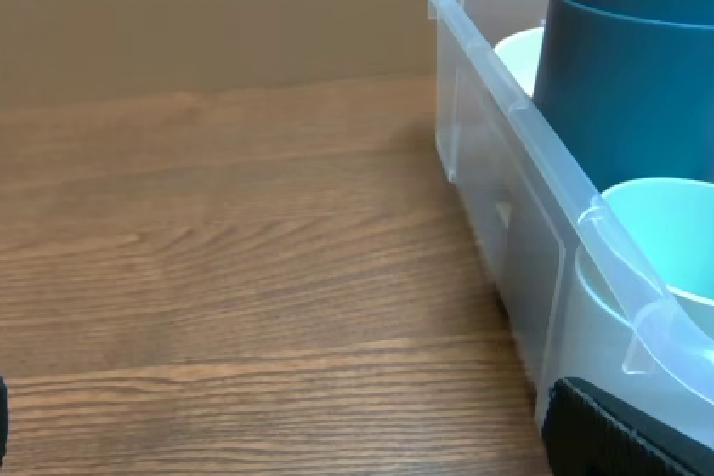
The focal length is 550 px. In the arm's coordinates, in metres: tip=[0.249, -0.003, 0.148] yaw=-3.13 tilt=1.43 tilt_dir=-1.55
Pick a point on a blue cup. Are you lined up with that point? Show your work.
Blue cup: at (650, 92)
Going straight down, the gripper lands: below the image
Offset right in the image ≈ 0.139 m
Offset up in the image ≈ 0.136 m
Image right, in the arm's axes = (cos(yaw), sin(yaw)) = (cos(-3.13), sin(-3.13)) = (-1.000, -0.012)
Image up, in the arm's axes = (-sin(yaw), cos(yaw)) = (0.012, -1.000)
Move = offset right * image right + offset up * image up = 0.139 * (-1.000, -0.012) + 0.136 * (0.012, -1.000) = (-0.137, -0.138) m
Target = tip + move = (0.249, -0.003) + (-0.137, -0.138) = (0.112, -0.141) m
Distance to move = sqrt((-0.137)^2 + (-0.138)^2) = 0.194 m
Lined up (within 0.02 m)? 0.194 >= 0.02, so no
